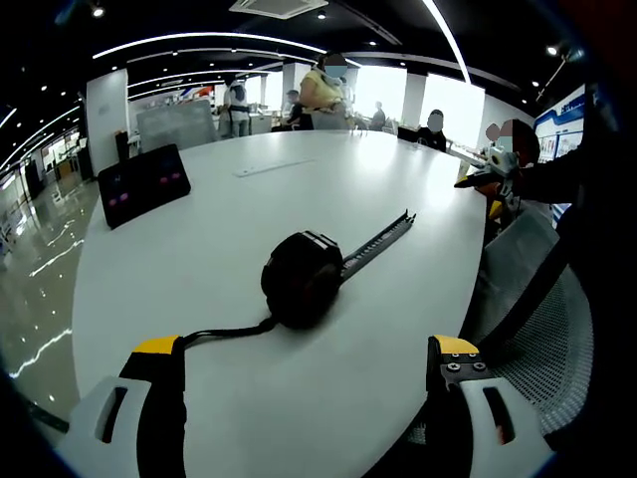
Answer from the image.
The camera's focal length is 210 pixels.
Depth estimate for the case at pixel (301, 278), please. 179 mm
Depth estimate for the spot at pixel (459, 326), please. 213 mm
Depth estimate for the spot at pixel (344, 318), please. 223 mm
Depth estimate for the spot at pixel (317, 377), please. 165 mm
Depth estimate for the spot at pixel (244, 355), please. 176 mm
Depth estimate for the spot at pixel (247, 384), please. 152 mm
